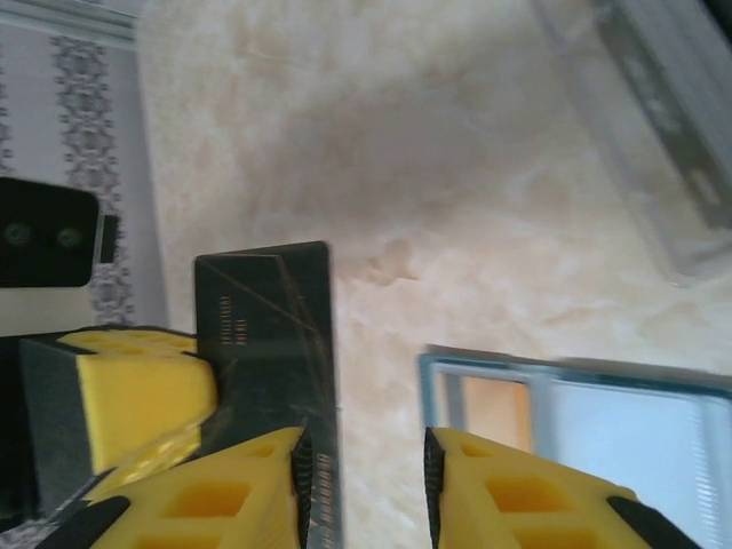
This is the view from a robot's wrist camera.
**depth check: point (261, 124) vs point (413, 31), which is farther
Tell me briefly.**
Point (261, 124) is the more distant one.

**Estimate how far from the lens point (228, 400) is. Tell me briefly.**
The depth is 0.139m.

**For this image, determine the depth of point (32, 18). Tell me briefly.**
The depth is 0.652m.

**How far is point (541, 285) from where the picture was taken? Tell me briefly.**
0.201m from the camera.

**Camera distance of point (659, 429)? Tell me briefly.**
Point (659, 429) sits about 0.160m away.

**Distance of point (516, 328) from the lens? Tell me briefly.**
I'd say 0.213m.

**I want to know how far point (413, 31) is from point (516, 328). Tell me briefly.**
Somewhere around 0.169m.

